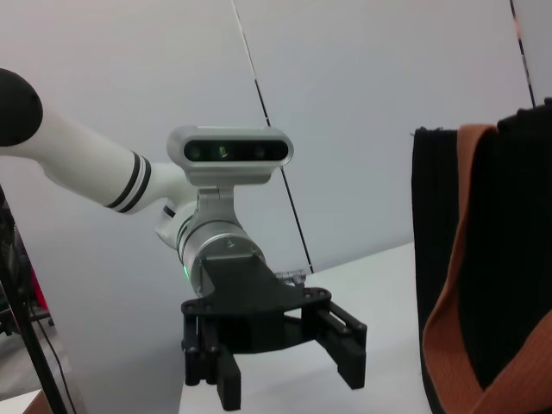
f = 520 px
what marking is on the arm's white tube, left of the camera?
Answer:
Dark stripes around it
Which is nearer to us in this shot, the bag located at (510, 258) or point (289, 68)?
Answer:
The bag located at (510, 258), I think.
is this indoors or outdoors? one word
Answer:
Indoors
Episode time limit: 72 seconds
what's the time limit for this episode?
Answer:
72 seconds
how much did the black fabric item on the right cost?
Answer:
I can't tell its price from the photo.
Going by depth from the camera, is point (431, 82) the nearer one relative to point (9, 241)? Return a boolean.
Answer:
true
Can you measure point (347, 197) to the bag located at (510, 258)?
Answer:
approx 54.5 cm
